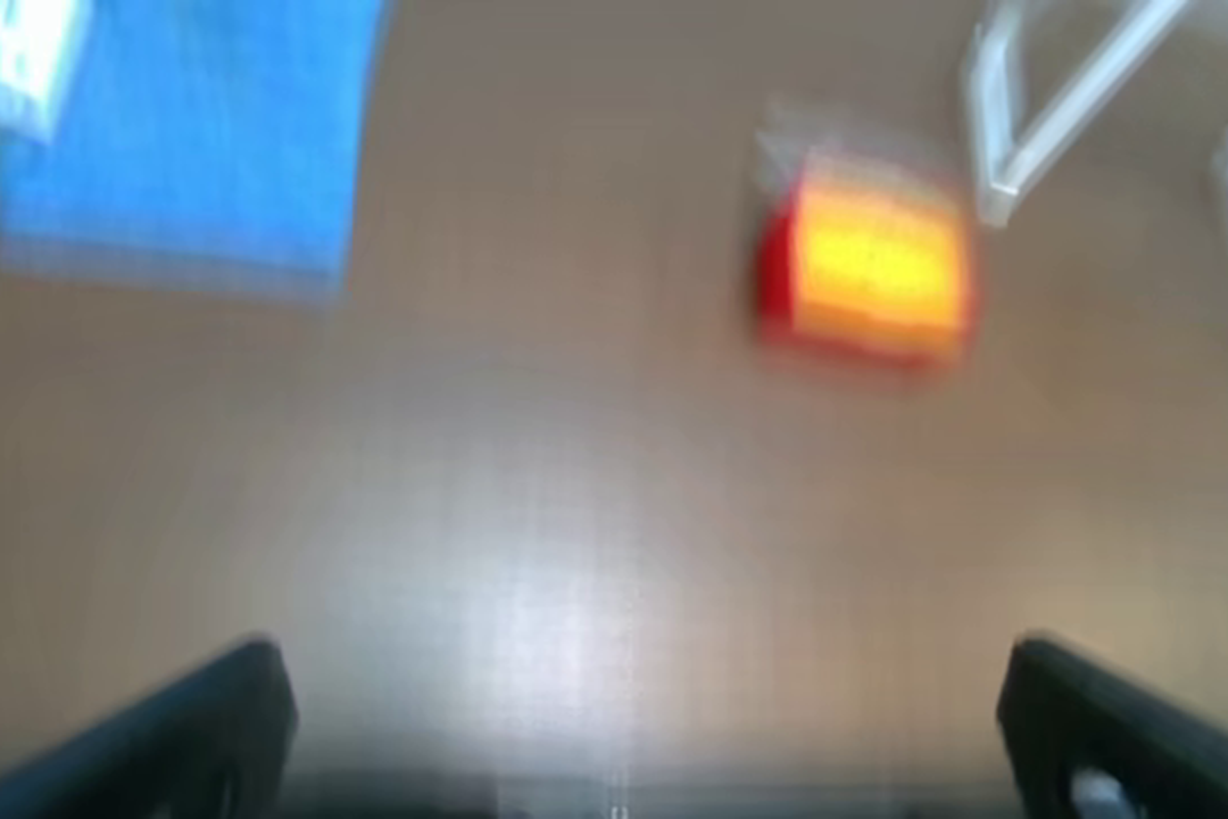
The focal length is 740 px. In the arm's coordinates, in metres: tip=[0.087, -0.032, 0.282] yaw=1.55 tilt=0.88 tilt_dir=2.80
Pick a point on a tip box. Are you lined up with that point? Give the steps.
Tip box: at (865, 271)
Spot straight below the gripper: (449, 676)
Offset right in the picture ~ 0.212 m
Offset up in the picture ~ 0.234 m
Picture right, in the arm's axes = (cos(yaw), sin(yaw)) = (cos(1.55), sin(1.55)) = (0.021, 1.000)
Picture up, in the arm's axes = (-sin(yaw), cos(yaw)) = (-1.000, 0.021)
Move = offset right * picture right + offset up * picture up = 0.212 * (0.021, 1.000) + 0.234 * (-1.000, 0.021) = (-0.230, 0.217) m
Target = tip + move = (0.087, -0.032) + (-0.230, 0.217) = (-0.143, 0.185) m
Distance to move = sqrt((-0.230)**2 + 0.217**2) = 0.316 m
Lined up (within 0.02 m)? 0.316 >= 0.02, so no
